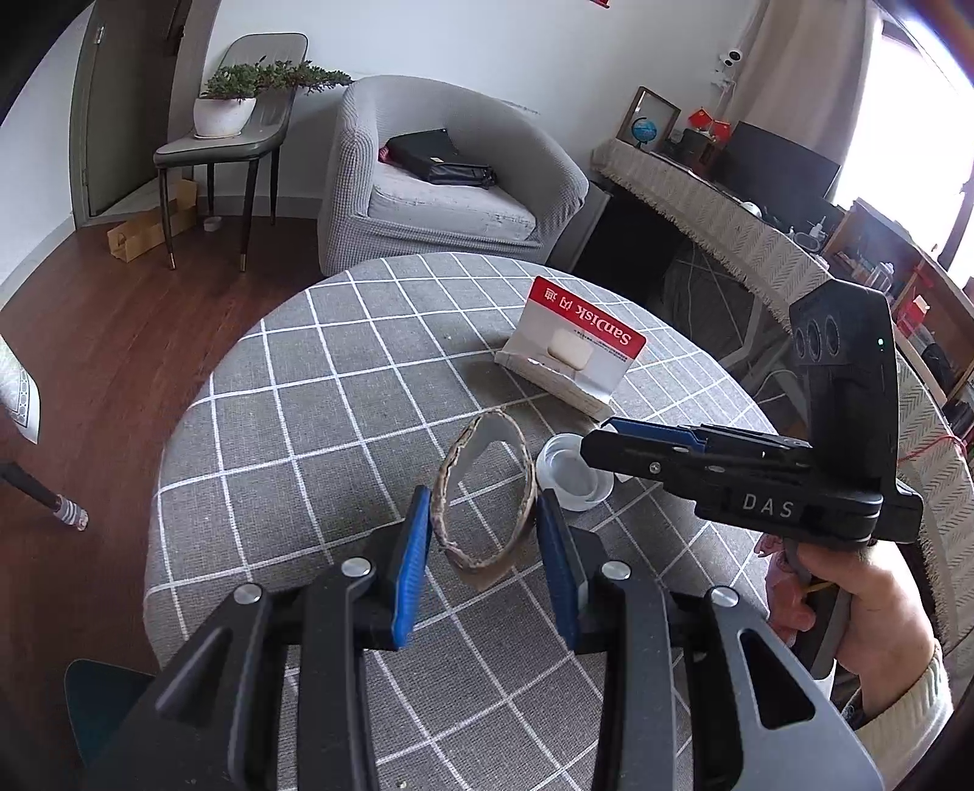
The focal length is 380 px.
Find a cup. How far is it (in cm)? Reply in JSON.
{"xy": [573, 478], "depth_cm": 18.3}
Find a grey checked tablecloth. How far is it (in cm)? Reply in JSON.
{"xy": [317, 390], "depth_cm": 16.8}
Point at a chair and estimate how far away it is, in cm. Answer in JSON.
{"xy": [226, 146], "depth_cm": 68.4}
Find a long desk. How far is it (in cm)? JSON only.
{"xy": [719, 213], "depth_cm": 82.0}
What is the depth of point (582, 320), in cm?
21.0
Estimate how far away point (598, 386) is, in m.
0.23
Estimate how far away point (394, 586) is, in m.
0.07
